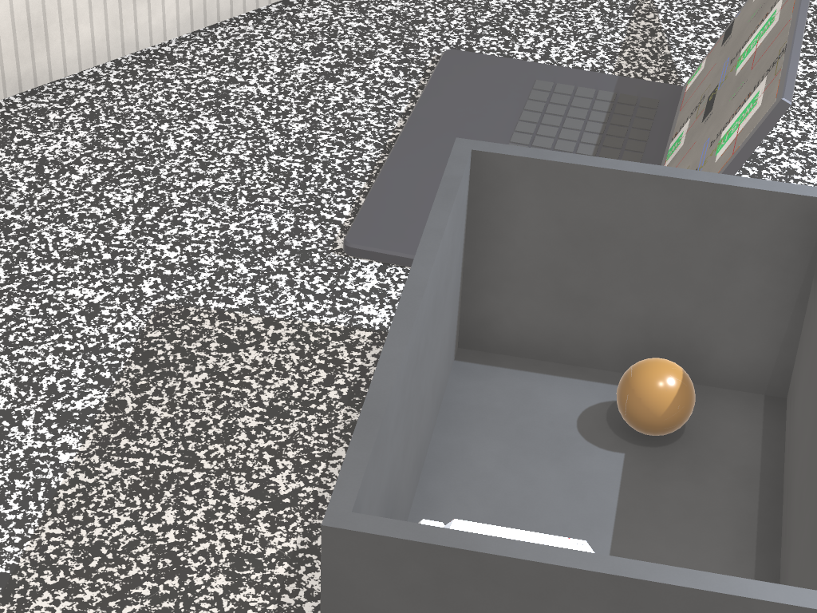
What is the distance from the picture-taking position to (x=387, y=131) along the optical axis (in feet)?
4.856

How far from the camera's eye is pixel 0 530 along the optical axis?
1.076 metres

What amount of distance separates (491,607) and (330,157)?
654 millimetres

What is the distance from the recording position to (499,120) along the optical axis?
147.8 cm

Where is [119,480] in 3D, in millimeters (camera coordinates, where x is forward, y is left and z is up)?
(1117, 188, -113)

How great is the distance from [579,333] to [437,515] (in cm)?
18.9

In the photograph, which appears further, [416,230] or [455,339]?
[416,230]

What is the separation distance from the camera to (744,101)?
1256 mm

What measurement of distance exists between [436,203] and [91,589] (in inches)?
12.55

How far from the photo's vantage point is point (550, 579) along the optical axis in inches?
33.05

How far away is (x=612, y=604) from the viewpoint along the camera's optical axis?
0.841 metres

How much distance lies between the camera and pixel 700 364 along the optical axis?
3.947 feet

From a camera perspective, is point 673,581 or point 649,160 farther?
point 649,160

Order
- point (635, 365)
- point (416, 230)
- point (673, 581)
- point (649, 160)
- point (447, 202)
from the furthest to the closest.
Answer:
point (649, 160) > point (416, 230) > point (635, 365) > point (447, 202) > point (673, 581)

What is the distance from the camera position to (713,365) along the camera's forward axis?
1.201 meters

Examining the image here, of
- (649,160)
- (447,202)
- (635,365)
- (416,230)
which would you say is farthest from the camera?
(649,160)

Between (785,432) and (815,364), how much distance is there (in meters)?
0.142

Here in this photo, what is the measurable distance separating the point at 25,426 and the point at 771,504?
498mm

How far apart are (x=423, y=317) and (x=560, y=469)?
0.591 feet

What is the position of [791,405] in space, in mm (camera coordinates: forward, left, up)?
(1166, -260, -67)

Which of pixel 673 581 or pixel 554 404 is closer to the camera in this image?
pixel 673 581

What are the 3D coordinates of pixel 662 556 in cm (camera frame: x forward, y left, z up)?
(107.5, -15.9, -15.7)

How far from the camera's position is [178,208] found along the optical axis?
137.3 cm
